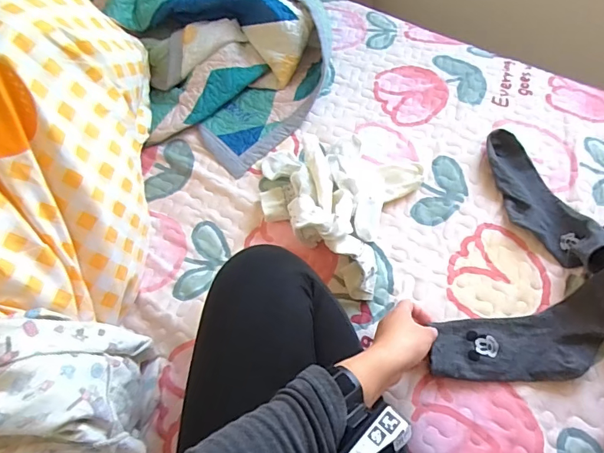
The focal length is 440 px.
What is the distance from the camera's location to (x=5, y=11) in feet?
1.660

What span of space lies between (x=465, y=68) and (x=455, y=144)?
0.187 meters

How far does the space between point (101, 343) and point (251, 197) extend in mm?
296

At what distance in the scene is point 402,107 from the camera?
0.751 m

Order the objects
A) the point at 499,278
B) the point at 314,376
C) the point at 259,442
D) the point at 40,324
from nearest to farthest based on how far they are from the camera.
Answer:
the point at 259,442
the point at 314,376
the point at 40,324
the point at 499,278

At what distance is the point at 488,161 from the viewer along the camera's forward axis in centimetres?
65.1

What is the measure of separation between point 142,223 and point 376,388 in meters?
0.374

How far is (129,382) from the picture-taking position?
1.703 feet

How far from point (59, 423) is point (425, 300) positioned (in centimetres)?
41.6

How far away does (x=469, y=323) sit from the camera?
21.68 inches

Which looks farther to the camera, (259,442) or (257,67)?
(257,67)

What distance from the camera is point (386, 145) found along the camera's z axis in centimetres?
71.6

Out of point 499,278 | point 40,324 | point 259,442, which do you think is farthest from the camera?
point 499,278

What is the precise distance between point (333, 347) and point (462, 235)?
26.6 centimetres

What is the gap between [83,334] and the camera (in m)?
0.506

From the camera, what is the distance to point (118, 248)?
0.563 meters

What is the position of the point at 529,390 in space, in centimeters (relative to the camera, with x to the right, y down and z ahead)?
(26.9, 19.3, 50.9)

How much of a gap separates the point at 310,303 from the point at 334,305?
0.097 feet

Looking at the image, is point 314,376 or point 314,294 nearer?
point 314,376

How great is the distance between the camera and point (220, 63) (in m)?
0.794

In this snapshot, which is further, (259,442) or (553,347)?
(553,347)

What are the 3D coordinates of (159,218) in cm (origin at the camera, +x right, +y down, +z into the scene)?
(-21.6, -1.4, 70.7)

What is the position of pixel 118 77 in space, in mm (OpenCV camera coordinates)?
(-241, -199, 601)
